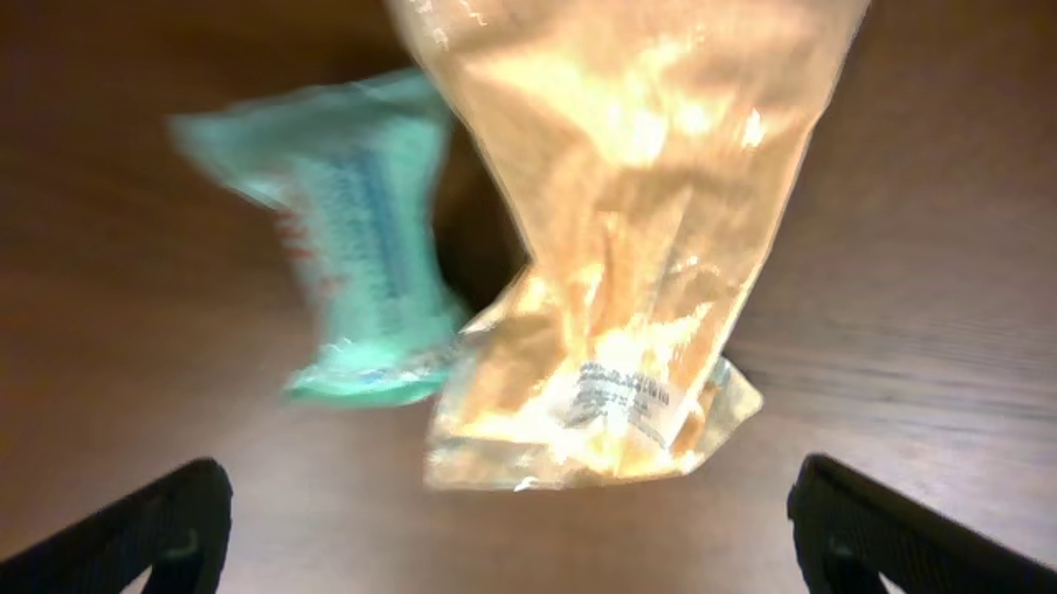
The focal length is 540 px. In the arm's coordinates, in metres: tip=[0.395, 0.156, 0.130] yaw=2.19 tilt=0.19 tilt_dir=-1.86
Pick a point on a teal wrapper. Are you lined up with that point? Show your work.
Teal wrapper: pixel (327, 150)
Going straight down, the gripper lands at: (561, 310)
Offset right in the picture ≈ -0.074 m
Offset up in the picture ≈ 0.054 m
Picture right, in the arm's axes = (cos(yaw), sin(yaw)) = (cos(2.19), sin(2.19)) = (-0.580, 0.814)
Picture up, in the arm's axes = (-sin(yaw), cos(yaw)) = (-0.814, -0.580)
Move = offset right × picture right + offset up × picture up = -0.074 × (-0.580, 0.814) + 0.054 × (-0.814, -0.580) = (-0.001, -0.092) m
Target = tip + move = (0.395, 0.156) + (-0.001, -0.092) = (0.394, 0.064) m
Length of the move = √((-0.001)² + (-0.092)²) = 0.092 m
Lined up (within 0.02 m)? 0.092 ≥ 0.02, so no
